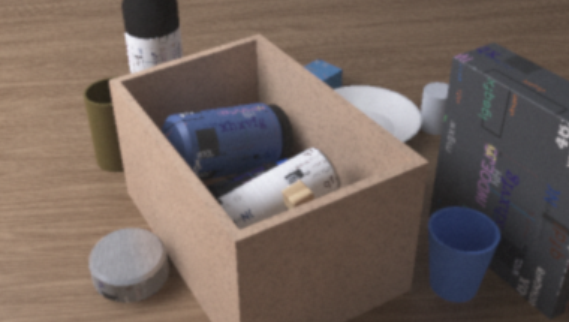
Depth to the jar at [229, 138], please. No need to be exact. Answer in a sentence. From the viewpoint of this photo, the jar at [229, 138] is 767 mm away.
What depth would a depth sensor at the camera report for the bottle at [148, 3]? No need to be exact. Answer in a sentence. From the viewpoint of this photo, the bottle at [148, 3] is 862 mm away.
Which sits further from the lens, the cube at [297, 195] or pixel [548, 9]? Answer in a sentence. Checking pixel [548, 9] against the cube at [297, 195], the farther from the camera turns out to be pixel [548, 9].
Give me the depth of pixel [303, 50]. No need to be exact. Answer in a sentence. In this image, the depth of pixel [303, 50] is roughly 1163 mm.
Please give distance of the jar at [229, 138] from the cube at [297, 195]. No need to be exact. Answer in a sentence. The straight-line distance between the jar at [229, 138] and the cube at [297, 195] is 134 mm.
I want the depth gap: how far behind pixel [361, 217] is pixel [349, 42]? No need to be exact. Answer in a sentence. Pixel [349, 42] is farther from the camera than pixel [361, 217] by 537 mm.
